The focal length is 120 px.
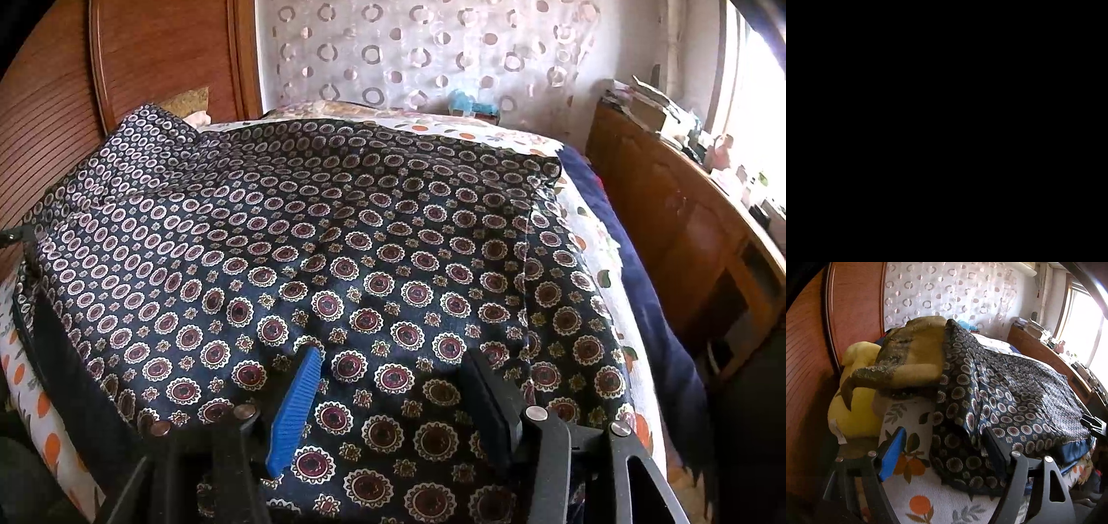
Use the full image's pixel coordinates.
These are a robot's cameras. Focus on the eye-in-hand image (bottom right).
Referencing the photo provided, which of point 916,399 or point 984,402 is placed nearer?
point 984,402

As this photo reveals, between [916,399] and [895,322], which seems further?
[895,322]

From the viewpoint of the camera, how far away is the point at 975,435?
0.110 metres

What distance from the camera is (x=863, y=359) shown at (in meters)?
0.312

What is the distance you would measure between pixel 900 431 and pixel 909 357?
12.2cm

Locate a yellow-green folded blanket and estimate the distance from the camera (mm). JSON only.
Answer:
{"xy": [914, 359], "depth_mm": 178}

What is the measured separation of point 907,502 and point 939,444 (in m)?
0.068

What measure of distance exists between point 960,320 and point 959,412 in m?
2.071

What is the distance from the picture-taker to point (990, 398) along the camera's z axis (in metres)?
0.154

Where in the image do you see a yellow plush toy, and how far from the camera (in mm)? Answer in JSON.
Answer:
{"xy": [854, 391], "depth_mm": 255}

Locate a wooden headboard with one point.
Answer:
(810,363)

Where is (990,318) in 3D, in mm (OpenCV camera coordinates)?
(797, -1345, 1679)

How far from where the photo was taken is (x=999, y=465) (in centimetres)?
7.1

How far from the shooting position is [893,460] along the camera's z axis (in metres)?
0.079

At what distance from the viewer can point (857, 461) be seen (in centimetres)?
5.9

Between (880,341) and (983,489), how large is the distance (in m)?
1.058

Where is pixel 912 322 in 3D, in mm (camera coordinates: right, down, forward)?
(-87, -207, 288)

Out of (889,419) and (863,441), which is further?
(863,441)

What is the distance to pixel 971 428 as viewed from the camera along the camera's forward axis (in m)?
0.107

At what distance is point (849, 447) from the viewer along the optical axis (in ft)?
0.745
